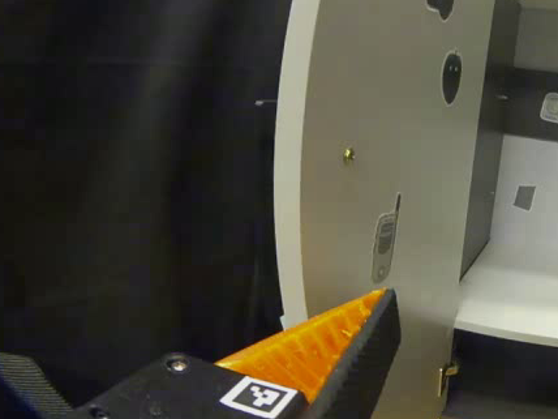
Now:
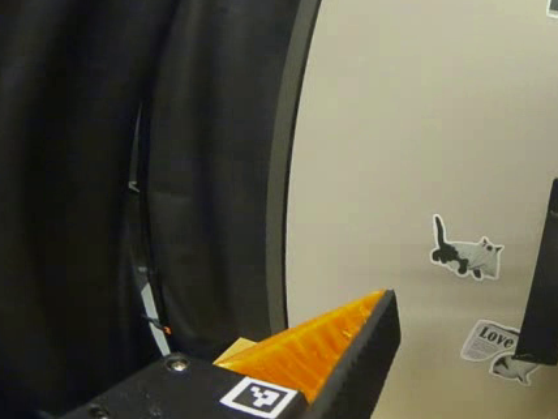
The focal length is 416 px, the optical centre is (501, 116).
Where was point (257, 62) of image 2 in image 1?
hidden
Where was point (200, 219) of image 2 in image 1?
hidden
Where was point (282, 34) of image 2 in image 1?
hidden
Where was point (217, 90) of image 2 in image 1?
hidden
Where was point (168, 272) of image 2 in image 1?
hidden
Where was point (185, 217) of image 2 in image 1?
hidden
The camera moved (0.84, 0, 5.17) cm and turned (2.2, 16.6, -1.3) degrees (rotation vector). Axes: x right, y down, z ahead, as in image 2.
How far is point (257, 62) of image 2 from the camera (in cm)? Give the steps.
Match in image 1: hidden, so can't triangulate
Depth by eye ~ 60.2 cm
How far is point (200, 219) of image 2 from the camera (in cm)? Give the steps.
Match in image 1: hidden, so can't triangulate
Depth by eye ~ 56.7 cm
